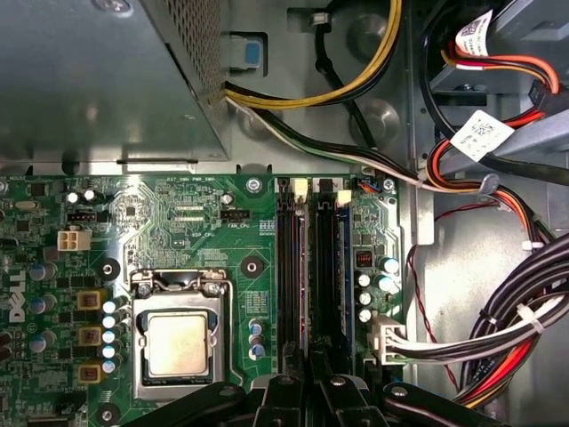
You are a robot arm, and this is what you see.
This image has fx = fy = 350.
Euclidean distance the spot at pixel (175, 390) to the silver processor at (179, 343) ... 24 mm.
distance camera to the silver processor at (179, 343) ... 178 mm.
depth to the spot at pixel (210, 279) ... 182 mm.
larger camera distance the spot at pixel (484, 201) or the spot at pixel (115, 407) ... The spot at pixel (484, 201).
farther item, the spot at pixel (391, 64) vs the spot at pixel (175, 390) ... The spot at pixel (391, 64).
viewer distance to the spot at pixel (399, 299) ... 187 mm.
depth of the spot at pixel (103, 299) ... 178 mm.
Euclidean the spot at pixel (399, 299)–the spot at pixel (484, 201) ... 82 mm.
